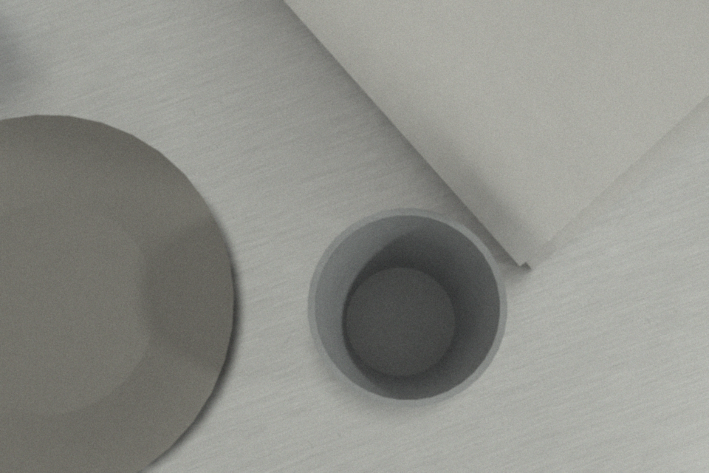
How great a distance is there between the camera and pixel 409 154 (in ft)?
1.993

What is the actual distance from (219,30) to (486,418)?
22.7cm

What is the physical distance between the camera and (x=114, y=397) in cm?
58.6

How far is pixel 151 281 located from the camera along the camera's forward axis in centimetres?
59.5

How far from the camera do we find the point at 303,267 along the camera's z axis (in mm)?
600

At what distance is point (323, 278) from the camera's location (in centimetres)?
52.0

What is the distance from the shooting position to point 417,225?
52.9 centimetres

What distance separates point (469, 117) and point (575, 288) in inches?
6.08

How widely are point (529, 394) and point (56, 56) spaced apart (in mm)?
280

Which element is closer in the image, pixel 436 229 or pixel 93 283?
pixel 436 229

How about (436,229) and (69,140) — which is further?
(69,140)

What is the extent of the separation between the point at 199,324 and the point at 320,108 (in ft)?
0.394

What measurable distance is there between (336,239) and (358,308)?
8.5 centimetres

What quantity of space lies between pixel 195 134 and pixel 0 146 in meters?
0.091

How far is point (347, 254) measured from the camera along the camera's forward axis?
53.7 cm

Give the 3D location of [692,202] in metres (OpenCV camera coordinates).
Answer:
(0.162, -0.016, 0.604)

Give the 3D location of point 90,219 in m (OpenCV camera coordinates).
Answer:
(-0.125, -0.008, 0.599)

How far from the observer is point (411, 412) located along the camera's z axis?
59.0cm

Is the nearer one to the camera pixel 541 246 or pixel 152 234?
pixel 541 246

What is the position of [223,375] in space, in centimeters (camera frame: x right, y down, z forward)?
(-6.2, 6.5, 59.3)

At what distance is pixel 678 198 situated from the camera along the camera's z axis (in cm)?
60.4
